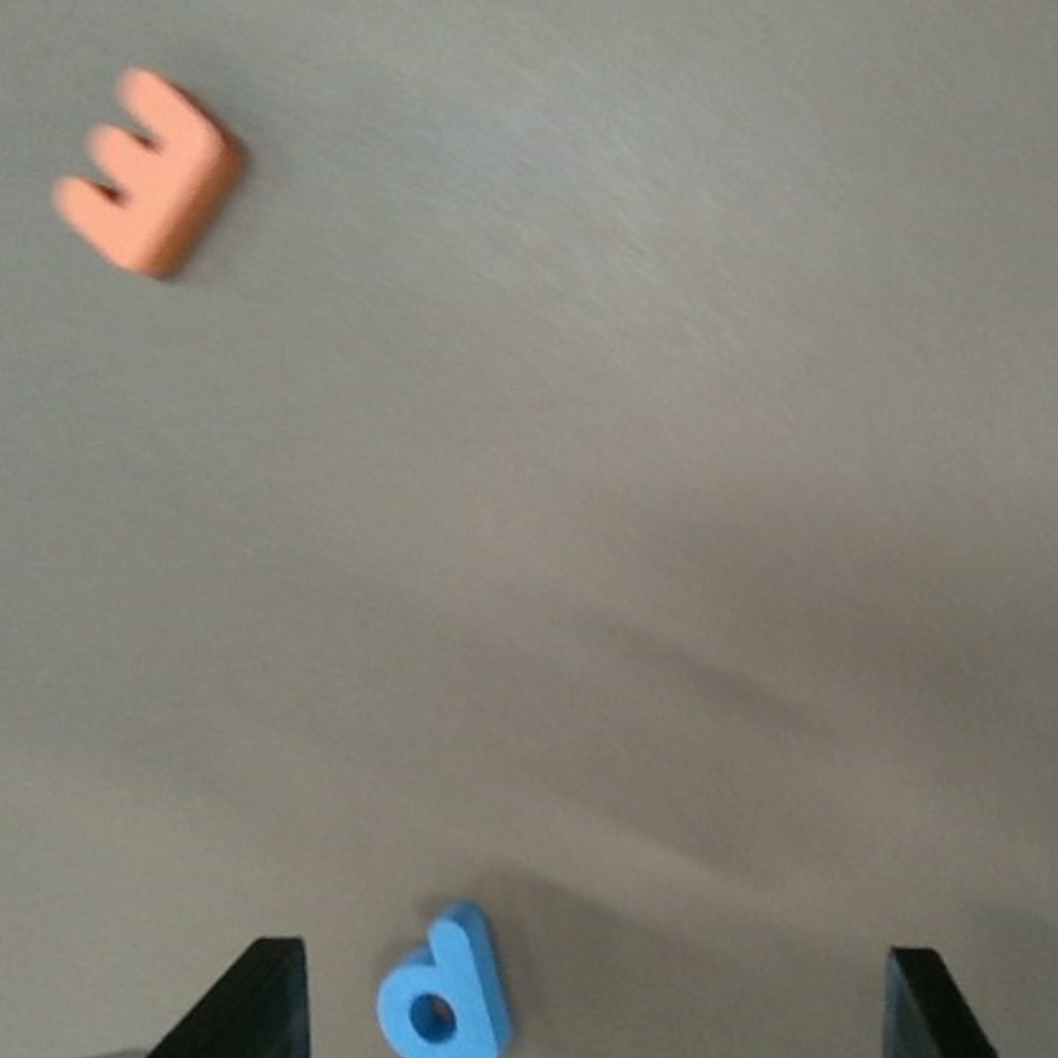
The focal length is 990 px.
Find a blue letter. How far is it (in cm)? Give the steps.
Pixel: (440, 1003)
Edge pixels: (379, 1009), (499, 979)
Size in pixels = √((499 - 379)² + (1009 - 979)²) = 124 px
Actual size ≈ 2.6 cm
Depth = focal length × actual size / size in pixels = 990 × 2.6 / 124 = 20.8 cm
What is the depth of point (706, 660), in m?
0.183
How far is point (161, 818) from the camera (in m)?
0.212
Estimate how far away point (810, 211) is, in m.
0.164
